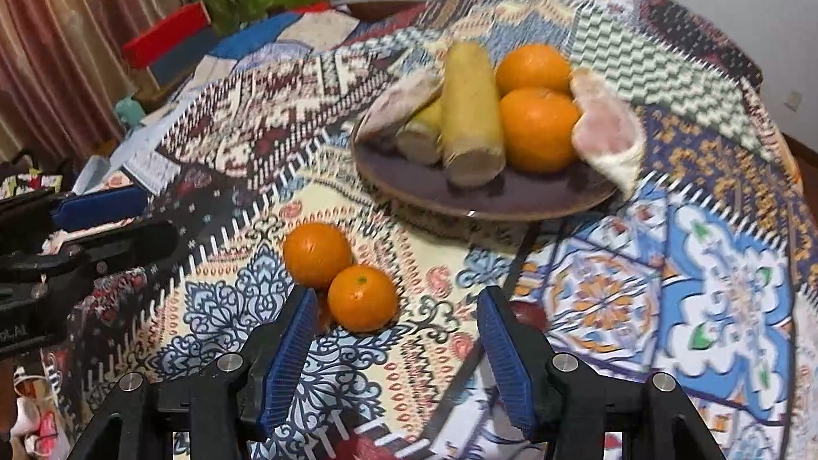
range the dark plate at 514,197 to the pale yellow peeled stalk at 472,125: 2.0 inches.
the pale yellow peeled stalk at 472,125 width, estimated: 1.3 inches.
